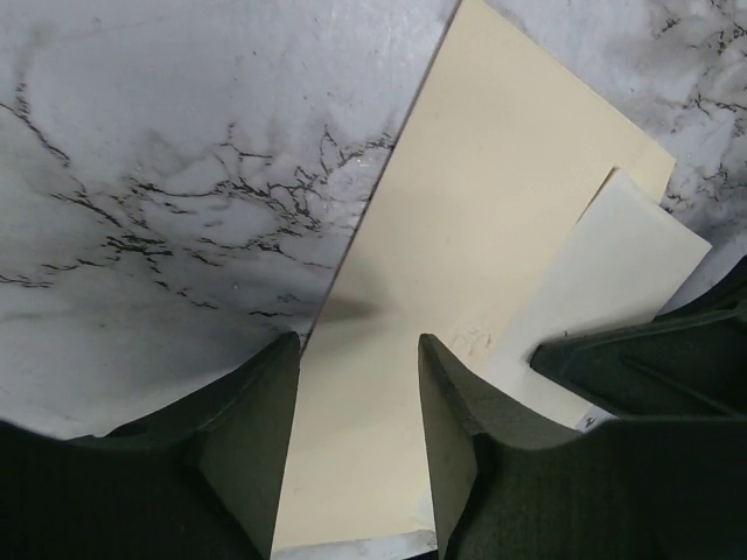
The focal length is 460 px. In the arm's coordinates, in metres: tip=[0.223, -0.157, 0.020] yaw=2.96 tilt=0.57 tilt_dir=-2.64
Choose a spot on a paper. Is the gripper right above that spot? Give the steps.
Paper: at (504, 154)
Spot straight below the gripper: (342, 324)
Gap right in the picture: about 0.059 m
Gap up in the picture: about 0.053 m
Picture right, in the arm's axes = (cos(yaw), sin(yaw)) = (cos(2.96), sin(2.96)) = (-0.984, 0.181)
Picture up, in the arm's axes = (-sin(yaw), cos(yaw)) = (-0.181, -0.984)
Move = gap right * picture right + gap up * picture up = 0.059 * (-0.984, 0.181) + 0.053 * (-0.181, -0.984) = (-0.068, -0.041) m
New position = tip + move = (0.223, -0.157) + (-0.068, -0.041) = (0.155, -0.198) m
Length of the move = sqrt((-0.068)^2 + (-0.041)^2) = 0.079 m
Lined up (within 0.02 m)? 0.079 >= 0.02, so no
